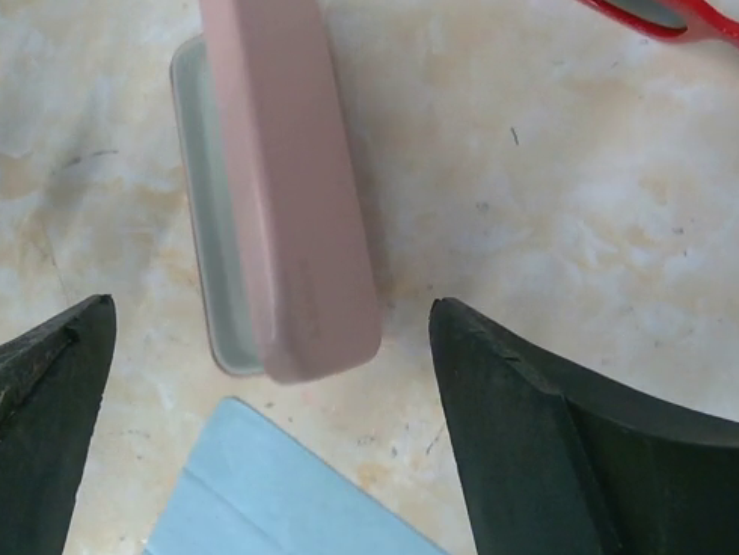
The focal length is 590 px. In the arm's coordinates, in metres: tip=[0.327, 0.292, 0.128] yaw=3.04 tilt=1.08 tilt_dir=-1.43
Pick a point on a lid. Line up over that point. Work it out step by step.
Lid: pixel (306, 290)
Spot straight below the gripper: (347, 311)
Gap right in the image ≈ -0.007 m
Gap up in the image ≈ 0.006 m
Image right, in the arm's axes = (cos(yaw), sin(yaw)) = (cos(3.04), sin(3.04)) = (-0.995, 0.101)
Image up, in the arm's axes = (-sin(yaw), cos(yaw)) = (-0.101, -0.995)
Move = gap right × image right + gap up × image up = -0.007 × (-0.995, 0.101) + 0.006 × (-0.101, -0.995) = (0.006, -0.007) m
Target = tip + move = (0.327, 0.292) + (0.006, -0.007) = (0.333, 0.285) m
Distance to move = √(0.006² + (-0.007)²) = 0.009 m
Lined up before the move (within 0.02 m)? 0.009 < 0.02, so yes
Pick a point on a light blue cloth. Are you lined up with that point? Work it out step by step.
Light blue cloth: pixel (260, 513)
Spot straight below the gripper: (347, 311)
Gap right in the image ≈ -0.060 m
Gap up in the image ≈ -0.090 m
Image right, in the arm's axes = (cos(yaw), sin(yaw)) = (cos(3.04), sin(3.04)) = (-0.995, 0.101)
Image up, in the arm's axes = (-sin(yaw), cos(yaw)) = (-0.101, -0.995)
Move = gap right × image right + gap up × image up = -0.060 × (-0.995, 0.101) + (-0.090) × (-0.101, -0.995) = (0.069, 0.083) m
Target = tip + move = (0.327, 0.292) + (0.069, 0.083) = (0.396, 0.375) m
Distance to move = √(0.069² + 0.083²) = 0.108 m
Lined up (within 0.02 m)? 0.108 ≥ 0.02, so no
